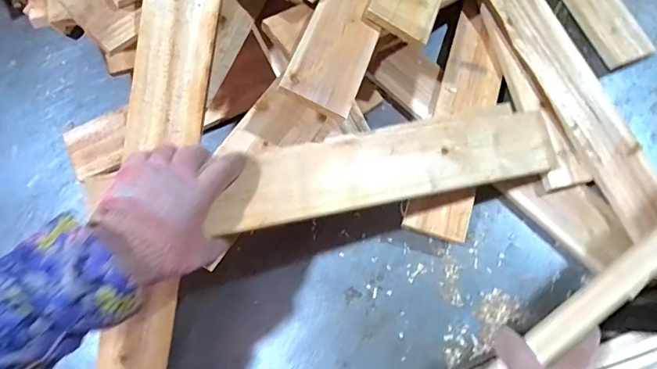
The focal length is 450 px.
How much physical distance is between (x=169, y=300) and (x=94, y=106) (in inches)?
13.00

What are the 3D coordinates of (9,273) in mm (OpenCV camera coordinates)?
(-231, 64, 325)

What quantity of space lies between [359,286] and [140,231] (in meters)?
0.304

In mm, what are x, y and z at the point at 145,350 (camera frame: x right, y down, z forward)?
(-216, 196, 531)

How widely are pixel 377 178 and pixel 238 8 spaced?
0.264m

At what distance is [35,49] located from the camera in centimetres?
68.1

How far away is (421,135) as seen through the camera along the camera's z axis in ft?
1.732

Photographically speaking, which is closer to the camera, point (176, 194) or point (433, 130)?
point (176, 194)

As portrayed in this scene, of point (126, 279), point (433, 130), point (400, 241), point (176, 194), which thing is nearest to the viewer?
point (126, 279)

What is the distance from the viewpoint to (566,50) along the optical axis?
62.1 centimetres

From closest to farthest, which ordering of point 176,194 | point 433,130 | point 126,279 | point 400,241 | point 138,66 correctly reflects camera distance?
point 126,279 → point 176,194 → point 138,66 → point 433,130 → point 400,241

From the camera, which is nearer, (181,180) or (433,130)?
(181,180)

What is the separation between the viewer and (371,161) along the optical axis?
49.8 centimetres

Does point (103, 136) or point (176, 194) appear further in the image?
point (103, 136)

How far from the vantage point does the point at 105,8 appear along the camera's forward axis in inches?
18.49

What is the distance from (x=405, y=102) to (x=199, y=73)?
0.295 metres

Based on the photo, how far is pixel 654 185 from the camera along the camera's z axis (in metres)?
0.573

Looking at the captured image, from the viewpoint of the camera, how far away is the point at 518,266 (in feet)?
1.923

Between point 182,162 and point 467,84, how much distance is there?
15.86 inches

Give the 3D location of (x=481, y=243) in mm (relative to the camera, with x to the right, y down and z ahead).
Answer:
(203, 78, 595)

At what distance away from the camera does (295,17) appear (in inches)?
20.82

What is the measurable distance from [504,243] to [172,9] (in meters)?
0.489

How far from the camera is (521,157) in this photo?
0.550 m
